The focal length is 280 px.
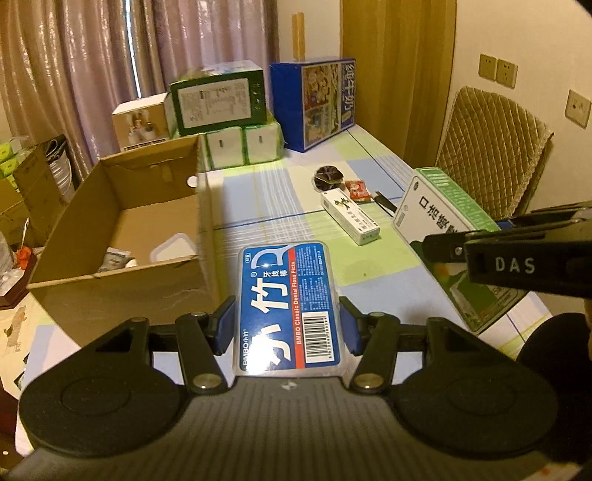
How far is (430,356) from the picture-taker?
0.07 meters

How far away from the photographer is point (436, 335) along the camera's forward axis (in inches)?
3.02

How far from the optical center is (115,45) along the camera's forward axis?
3.468ft

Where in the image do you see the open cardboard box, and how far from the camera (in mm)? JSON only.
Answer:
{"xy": [122, 229], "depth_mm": 481}

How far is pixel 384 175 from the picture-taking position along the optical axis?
605 mm

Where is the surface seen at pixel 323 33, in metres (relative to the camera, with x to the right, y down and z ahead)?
(0.123, -0.724, 0.797)

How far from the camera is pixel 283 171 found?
62.9cm

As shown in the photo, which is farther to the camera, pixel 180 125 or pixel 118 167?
pixel 180 125

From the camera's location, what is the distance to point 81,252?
13.34 inches

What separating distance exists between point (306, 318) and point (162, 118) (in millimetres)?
612

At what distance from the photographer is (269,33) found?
1.28m

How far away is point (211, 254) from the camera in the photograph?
1.167 ft

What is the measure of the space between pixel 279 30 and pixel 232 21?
11.13 inches

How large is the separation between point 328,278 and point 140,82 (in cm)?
165.4

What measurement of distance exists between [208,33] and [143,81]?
45.4 centimetres

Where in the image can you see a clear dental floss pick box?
[288, 303]

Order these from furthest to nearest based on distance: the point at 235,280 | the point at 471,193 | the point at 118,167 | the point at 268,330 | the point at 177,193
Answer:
the point at 471,193 > the point at 177,193 > the point at 118,167 > the point at 235,280 > the point at 268,330

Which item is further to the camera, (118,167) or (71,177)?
(71,177)

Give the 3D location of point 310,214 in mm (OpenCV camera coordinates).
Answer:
(40, -38, 503)
